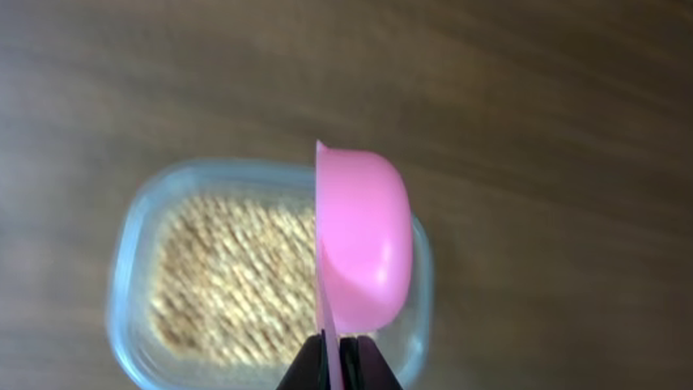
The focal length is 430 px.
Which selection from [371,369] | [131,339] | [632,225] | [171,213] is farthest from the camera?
[632,225]

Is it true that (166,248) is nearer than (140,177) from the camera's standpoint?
Yes

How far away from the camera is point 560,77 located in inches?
15.47

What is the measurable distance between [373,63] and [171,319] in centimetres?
22.9

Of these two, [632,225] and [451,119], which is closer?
[451,119]

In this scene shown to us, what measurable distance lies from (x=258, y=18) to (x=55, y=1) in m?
0.13

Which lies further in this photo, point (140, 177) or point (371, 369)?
point (140, 177)

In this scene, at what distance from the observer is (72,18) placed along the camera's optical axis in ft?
0.86

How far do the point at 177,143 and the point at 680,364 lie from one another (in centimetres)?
47.7

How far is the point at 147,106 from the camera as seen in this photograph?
10.65 inches

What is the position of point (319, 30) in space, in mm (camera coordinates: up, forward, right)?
(123, 319, -20)

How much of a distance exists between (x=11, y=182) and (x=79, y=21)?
108 millimetres

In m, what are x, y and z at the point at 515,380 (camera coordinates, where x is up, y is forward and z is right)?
(-0.146, 0.332, 0.134)

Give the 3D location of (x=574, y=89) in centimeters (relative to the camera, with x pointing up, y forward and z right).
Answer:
(9.8, 39.7, 21.3)

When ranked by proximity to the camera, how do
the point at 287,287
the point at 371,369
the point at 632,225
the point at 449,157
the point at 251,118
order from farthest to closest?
the point at 632,225
the point at 449,157
the point at 251,118
the point at 287,287
the point at 371,369

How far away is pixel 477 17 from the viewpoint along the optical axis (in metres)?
0.37

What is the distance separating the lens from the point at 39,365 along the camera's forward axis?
23.2 centimetres

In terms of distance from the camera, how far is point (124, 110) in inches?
10.45

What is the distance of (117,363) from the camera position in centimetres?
24.5

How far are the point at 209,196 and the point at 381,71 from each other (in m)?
0.17

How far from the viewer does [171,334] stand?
22.2 cm

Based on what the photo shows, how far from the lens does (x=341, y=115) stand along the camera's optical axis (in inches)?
12.39

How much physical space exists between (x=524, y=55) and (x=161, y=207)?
33.4 cm
